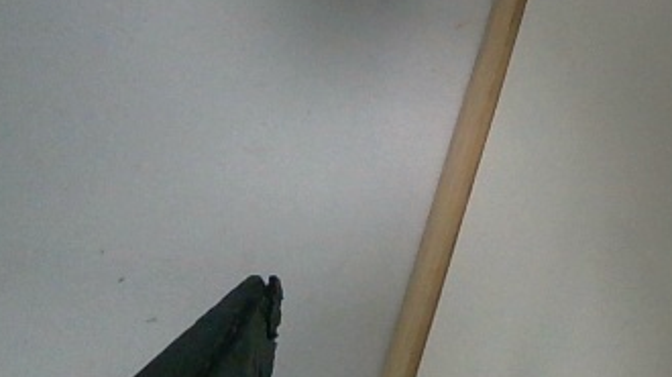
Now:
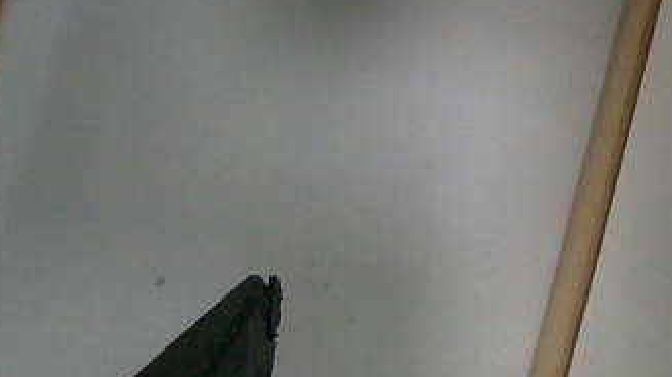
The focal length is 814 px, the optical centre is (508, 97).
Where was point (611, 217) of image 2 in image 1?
[461, 217]
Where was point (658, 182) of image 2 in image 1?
[507, 178]
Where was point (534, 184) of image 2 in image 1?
[379, 179]
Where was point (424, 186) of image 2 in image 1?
[244, 175]
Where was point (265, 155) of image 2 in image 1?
[45, 129]
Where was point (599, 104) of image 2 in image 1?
[459, 96]
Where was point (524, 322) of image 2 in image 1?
[363, 333]
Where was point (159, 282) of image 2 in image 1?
out of view
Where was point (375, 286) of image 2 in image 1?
[179, 285]
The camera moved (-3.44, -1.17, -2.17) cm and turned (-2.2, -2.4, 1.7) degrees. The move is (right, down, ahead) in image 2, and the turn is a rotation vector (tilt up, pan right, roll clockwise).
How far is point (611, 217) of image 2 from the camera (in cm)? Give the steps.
Match in image 1: (461, 217)
Lens distortion: small
Without the rotation = (461, 217) rotated by (2.2, 2.4, -1.7) degrees = (498, 186)
Shift in x = 498 - 611 = -113 px
Pixels from centre = 498 - 508 = -10 px
Depth = (focal length * move right - pixels from centre * move ahead) / shift = (814 * (-3.44) - (-10) * (-2.17)) / (-113) = (-2800.16 - 21.7) / (-113) = -2821.86 / (-113) = 25.0 cm
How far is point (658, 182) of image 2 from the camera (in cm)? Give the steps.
Match in image 1: (507, 178)
Lens distortion: small
Without the rotation = (507, 178) rotated by (2.2, 2.4, -1.7) degrees = (543, 146)
Shift in x = 543 - 658 = -115 px
Pixels from centre = 543 - 508 = 35 px
Depth = (focal length * move right - pixels from centre * move ahead) / shift = (814 * (-3.44) - 35 * (-2.17)) / (-115) = (-2800.16 - (-75.95)) / (-115) = -2724.21 / (-115) = 23.7 cm
